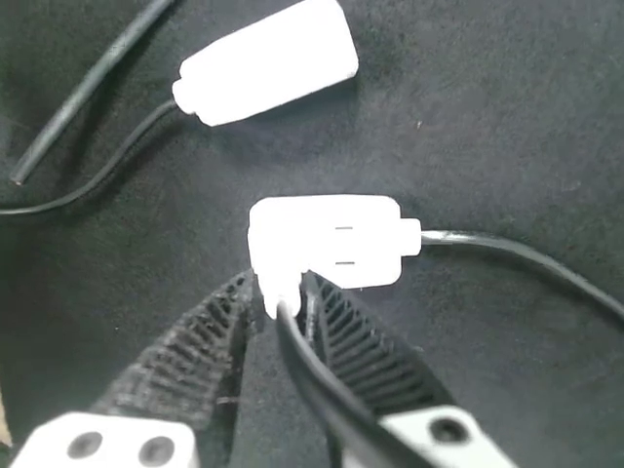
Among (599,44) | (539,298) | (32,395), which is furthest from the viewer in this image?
(32,395)

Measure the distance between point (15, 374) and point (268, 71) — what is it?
16.1 cm

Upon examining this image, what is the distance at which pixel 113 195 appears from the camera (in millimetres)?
162

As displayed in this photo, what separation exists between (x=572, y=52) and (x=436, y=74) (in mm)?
44

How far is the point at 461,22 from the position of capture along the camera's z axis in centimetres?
14.3

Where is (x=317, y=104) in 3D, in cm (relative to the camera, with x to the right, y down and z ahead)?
(0.4, -4.2, 15.1)

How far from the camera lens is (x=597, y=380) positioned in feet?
0.556

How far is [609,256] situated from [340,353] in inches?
4.69

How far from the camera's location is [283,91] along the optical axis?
12.6 centimetres

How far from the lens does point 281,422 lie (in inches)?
7.10

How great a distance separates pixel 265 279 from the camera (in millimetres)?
131

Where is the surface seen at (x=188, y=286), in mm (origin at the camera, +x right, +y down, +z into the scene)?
(-45, 22, 169)

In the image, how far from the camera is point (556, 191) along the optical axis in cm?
15.4

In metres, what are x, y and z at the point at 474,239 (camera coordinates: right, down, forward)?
(0.060, 0.004, 0.158)

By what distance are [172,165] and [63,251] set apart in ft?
0.178

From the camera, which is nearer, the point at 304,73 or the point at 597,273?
the point at 304,73

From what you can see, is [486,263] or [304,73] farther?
[486,263]

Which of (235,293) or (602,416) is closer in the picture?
(235,293)

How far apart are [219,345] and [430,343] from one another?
0.098 m

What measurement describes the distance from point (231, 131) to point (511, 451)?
16.6 centimetres

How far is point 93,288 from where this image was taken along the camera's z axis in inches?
6.73

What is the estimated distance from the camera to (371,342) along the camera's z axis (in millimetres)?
99

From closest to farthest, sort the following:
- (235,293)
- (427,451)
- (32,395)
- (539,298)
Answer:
(427,451), (235,293), (539,298), (32,395)
